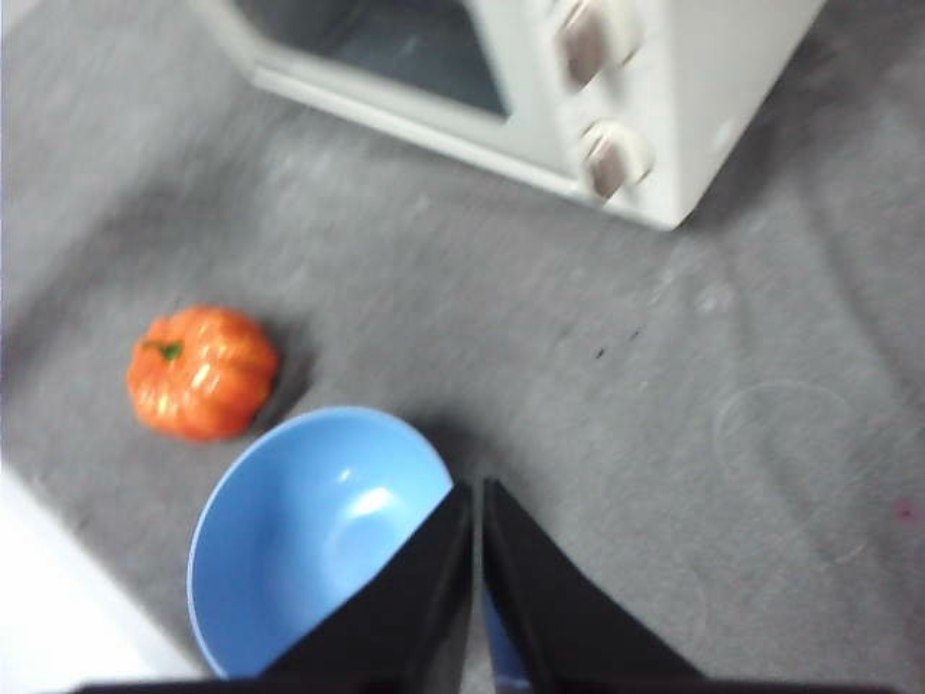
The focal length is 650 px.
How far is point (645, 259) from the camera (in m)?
0.38
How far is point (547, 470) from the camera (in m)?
0.34
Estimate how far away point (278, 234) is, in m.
0.47
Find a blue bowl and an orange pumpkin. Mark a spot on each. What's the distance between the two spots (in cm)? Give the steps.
Blue bowl: at (323, 499), depth ≈ 36.0 cm
Orange pumpkin: at (204, 367), depth ≈ 37.4 cm
Difference across the image ≈ 10.1 cm
Depth difference = 37.4 − 36.0 = 1.4 cm
Straight-line distance = √(difference across the image² + depth difference²) = √(10.1² + 1.4²) = 10.2 cm
